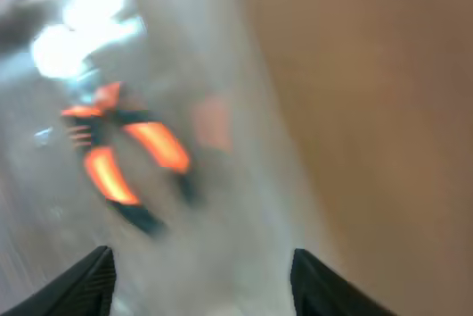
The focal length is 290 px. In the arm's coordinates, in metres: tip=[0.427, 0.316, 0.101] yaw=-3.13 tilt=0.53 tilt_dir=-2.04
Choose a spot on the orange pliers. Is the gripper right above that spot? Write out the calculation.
Orange pliers: pixel (85, 117)
Where the gripper would land: (161, 210)
Offset right in the image ≈ -0.052 m
Offset up in the image ≈ 0.063 m
Image right, in the arm's axes = (cos(yaw), sin(yaw)) = (cos(-3.13), sin(-3.13)) = (-1.000, -0.012)
Image up, in the arm's axes = (-sin(yaw), cos(yaw)) = (0.012, -1.000)
Move = offset right × image right + offset up × image up = -0.052 × (-1.000, -0.012) + 0.063 × (0.012, -1.000) = (0.053, -0.062) m
Target = tip + move = (0.427, 0.316) + (0.053, -0.062) = (0.480, 0.254) m
Distance to move = √(0.053² + (-0.062)²) = 0.082 m
Lined up (within 0.02 m)? 0.082 ≥ 0.02, so no
